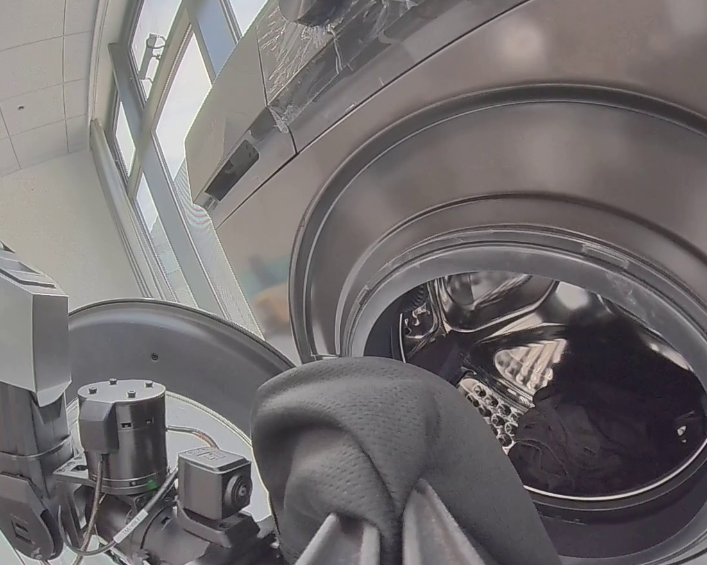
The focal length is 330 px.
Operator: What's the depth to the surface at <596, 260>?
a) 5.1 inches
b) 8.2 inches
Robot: a) 5.1 inches
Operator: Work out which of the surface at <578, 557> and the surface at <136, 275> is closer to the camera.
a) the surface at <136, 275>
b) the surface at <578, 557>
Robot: b) the surface at <578, 557>
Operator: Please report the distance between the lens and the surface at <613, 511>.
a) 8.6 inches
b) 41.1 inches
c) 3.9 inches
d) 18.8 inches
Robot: a) 8.6 inches
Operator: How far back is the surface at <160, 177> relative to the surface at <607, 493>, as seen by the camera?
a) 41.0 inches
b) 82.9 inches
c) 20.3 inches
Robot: b) 82.9 inches
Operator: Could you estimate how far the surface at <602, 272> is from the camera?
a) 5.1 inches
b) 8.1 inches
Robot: a) 5.1 inches
